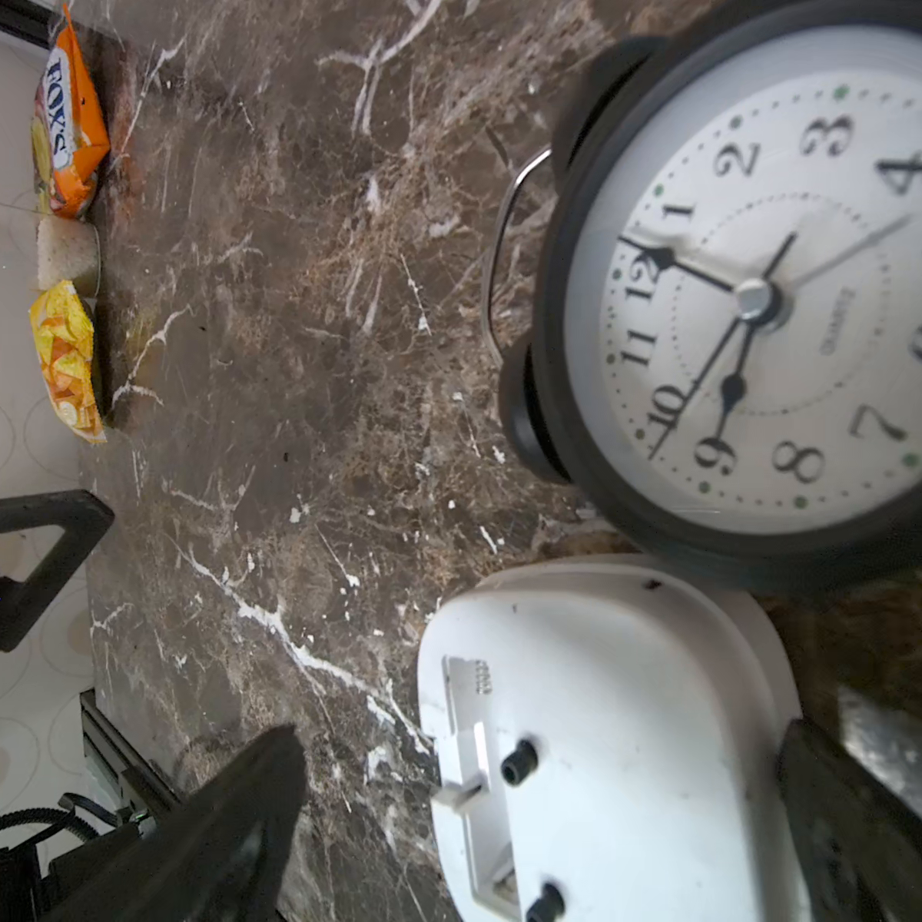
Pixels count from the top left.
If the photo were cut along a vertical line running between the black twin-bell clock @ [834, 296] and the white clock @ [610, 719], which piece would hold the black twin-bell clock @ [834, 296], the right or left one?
right
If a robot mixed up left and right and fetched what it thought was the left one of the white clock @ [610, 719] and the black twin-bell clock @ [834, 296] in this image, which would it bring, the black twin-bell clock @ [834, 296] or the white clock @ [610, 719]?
the black twin-bell clock
